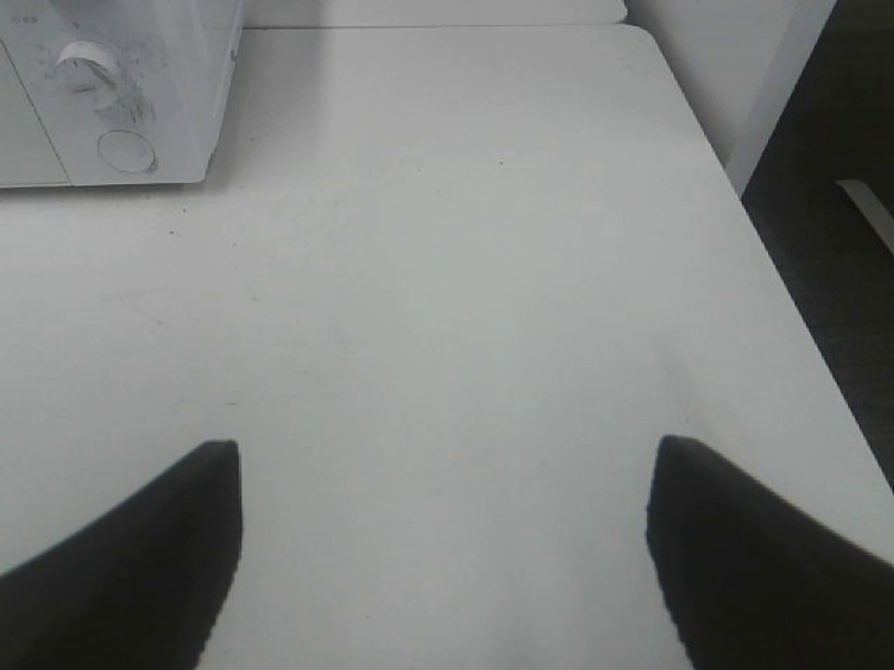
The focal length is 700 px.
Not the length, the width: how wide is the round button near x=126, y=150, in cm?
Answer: ~3.6 cm
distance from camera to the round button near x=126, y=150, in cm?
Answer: ~48.0 cm
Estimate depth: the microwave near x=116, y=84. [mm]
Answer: ~425 mm
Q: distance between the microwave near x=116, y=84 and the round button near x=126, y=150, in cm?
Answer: ~6.4 cm
